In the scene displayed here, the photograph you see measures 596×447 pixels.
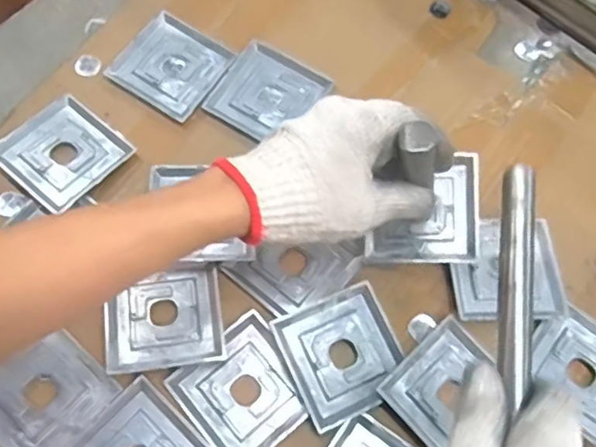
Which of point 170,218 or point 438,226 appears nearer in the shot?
point 170,218

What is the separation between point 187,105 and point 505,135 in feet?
0.960

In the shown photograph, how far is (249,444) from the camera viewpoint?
0.438 metres

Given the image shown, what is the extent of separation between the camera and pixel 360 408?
17.69 inches

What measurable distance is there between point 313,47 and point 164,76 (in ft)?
0.470

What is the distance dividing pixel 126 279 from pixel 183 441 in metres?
0.155

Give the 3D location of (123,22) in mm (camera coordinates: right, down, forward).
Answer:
(-167, -190, 564)

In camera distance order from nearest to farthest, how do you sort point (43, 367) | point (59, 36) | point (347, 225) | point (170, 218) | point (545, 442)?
point (545, 442)
point (170, 218)
point (347, 225)
point (43, 367)
point (59, 36)

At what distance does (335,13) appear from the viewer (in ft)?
1.924

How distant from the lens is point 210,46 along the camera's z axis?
562 mm

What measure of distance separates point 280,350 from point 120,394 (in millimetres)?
126

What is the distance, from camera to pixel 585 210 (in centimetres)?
53.6

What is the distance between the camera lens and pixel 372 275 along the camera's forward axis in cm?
49.8

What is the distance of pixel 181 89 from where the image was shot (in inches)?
21.38

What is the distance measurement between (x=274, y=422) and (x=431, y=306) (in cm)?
15.7

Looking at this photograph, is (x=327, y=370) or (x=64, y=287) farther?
(x=327, y=370)

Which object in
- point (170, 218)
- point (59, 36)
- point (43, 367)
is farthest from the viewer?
point (59, 36)

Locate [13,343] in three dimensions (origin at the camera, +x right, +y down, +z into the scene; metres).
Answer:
(-0.160, 0.067, 0.324)

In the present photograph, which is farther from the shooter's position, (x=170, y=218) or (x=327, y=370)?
(x=327, y=370)

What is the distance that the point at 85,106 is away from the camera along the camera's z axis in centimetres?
53.1

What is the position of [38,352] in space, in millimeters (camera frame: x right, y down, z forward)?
(-206, 102, 458)

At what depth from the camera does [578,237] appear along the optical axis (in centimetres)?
52.8

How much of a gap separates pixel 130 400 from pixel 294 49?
0.345 meters
